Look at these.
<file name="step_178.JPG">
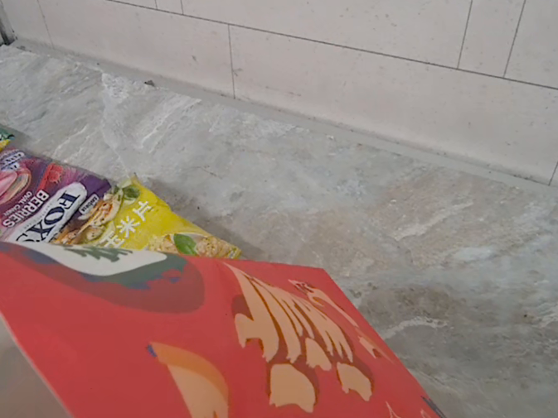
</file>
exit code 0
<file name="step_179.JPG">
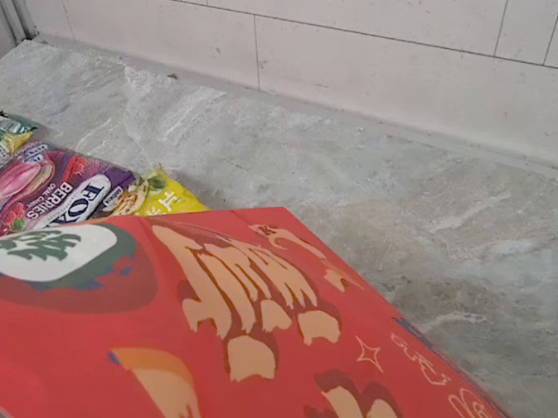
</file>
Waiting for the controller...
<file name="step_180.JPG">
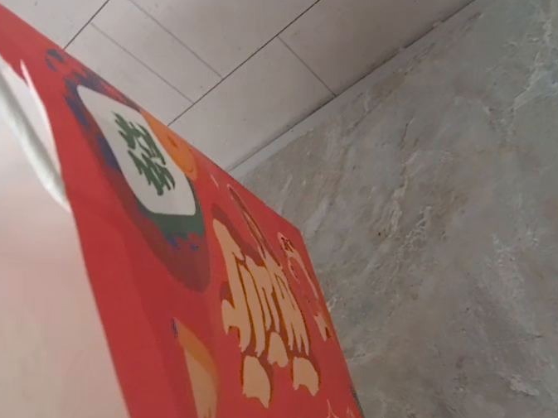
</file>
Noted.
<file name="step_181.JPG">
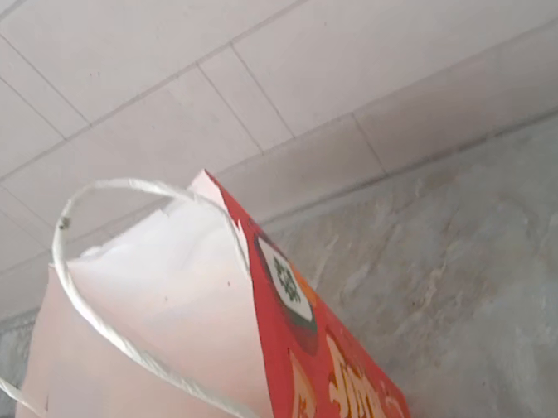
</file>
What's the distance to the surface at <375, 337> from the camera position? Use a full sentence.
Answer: The distance between the lens and the surface at <375, 337> is 49.5 centimetres.
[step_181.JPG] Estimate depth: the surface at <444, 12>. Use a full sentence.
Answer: The depth at the surface at <444, 12> is 48.9 centimetres.
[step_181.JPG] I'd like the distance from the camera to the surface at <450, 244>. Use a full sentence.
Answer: The surface at <450, 244> has a depth from the camera of 51.3 centimetres.
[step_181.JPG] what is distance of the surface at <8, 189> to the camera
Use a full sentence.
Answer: The surface at <8, 189> is at a depth of 64.2 centimetres.
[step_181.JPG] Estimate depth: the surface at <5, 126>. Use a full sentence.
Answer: Relative to the camera, the surface at <5, 126> sits at a depth of 57.2 centimetres.
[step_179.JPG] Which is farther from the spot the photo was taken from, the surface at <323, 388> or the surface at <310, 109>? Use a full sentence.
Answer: Checking the surface at <323, 388> against the surface at <310, 109>, the farther from the camera turns out to be the surface at <310, 109>.
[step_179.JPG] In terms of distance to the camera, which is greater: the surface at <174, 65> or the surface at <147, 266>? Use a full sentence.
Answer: Between the surface at <174, 65> and the surface at <147, 266>, the one lying at greater depth is the surface at <174, 65>.
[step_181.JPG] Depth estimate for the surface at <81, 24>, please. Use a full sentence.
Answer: The distance from the camera to the surface at <81, 24> is 48.8 centimetres.
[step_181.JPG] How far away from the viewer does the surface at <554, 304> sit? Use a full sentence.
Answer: The range from the camera to the surface at <554, 304> is 44.2 centimetres.
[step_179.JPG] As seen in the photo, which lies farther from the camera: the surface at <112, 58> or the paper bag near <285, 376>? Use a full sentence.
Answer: Of the surface at <112, 58> and the paper bag near <285, 376>, the one sitting further away is the surface at <112, 58>.
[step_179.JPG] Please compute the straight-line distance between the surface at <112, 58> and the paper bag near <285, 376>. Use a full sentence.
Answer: The distance of the surface at <112, 58> from the paper bag near <285, 376> is about 64.4 centimetres.
